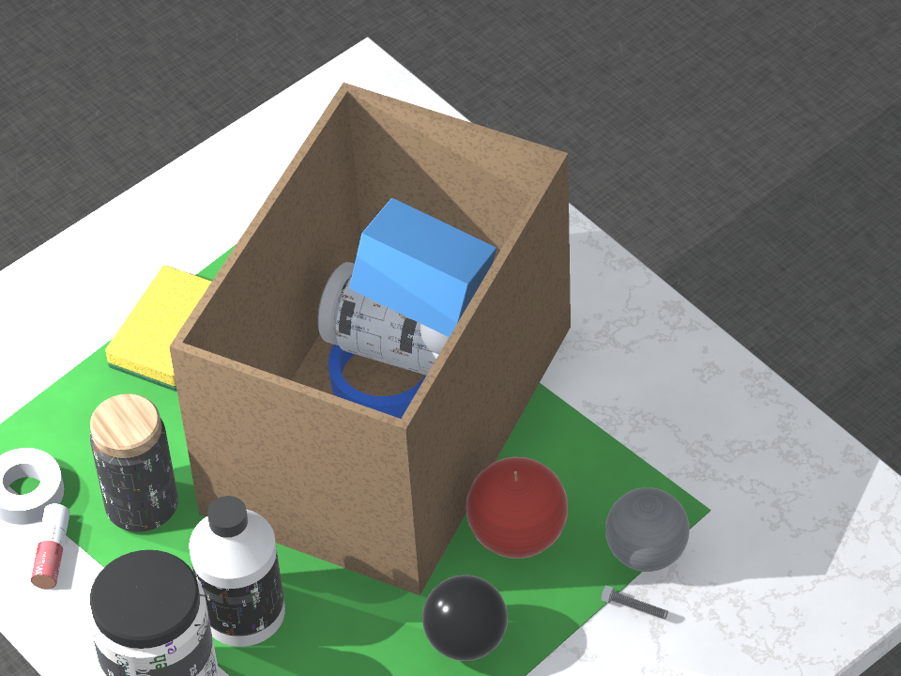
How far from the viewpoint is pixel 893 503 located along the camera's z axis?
2488 mm

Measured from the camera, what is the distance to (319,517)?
242.7 centimetres

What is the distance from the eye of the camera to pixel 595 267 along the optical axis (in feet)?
8.72

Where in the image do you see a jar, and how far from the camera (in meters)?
(151, 618), 2.275 meters

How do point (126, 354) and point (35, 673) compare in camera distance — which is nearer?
point (126, 354)

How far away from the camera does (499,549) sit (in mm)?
2433

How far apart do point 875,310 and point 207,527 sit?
1.28 metres

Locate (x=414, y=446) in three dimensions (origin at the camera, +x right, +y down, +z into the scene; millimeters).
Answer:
(-27, 82, 2310)

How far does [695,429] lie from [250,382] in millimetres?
420

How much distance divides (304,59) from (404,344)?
4.154 feet

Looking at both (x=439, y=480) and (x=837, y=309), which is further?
(x=837, y=309)

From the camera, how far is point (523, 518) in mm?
2414

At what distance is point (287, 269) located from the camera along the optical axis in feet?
8.20

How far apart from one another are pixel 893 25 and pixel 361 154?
1329 mm

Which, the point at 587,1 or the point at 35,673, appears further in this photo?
the point at 587,1

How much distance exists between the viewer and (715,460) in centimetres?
252.2

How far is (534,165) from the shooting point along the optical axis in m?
2.46

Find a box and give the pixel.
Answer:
[419, 266]

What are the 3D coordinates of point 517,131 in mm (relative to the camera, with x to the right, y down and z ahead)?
(79, -243, 3625)
